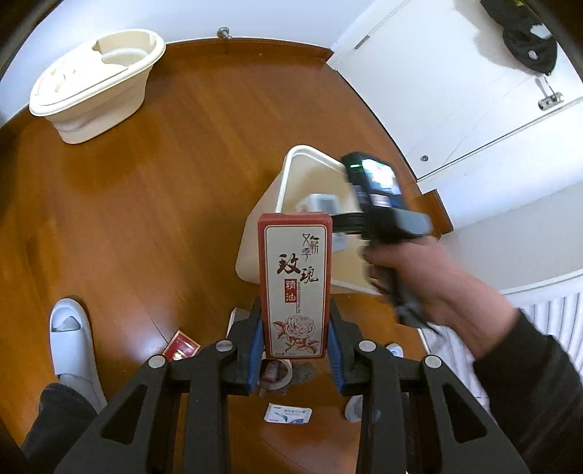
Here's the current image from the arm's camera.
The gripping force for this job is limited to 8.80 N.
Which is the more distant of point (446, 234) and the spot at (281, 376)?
point (446, 234)
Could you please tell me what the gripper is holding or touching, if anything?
The gripper is holding a red and white packet with Chinese characters and a rose drawing on it.
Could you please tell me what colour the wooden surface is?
The wooden surface is reddish brown.
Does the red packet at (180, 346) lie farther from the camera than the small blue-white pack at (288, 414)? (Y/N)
N
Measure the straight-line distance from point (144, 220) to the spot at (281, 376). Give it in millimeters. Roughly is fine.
approximately 537 millimetres
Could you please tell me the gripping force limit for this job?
The gripping force limit is 8.80 N.
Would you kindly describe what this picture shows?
A dark two-fingered gripper holds a red and white packet above a brown wooden surface with white containers and small items on it, while a person's hand holds a dark device on the right.
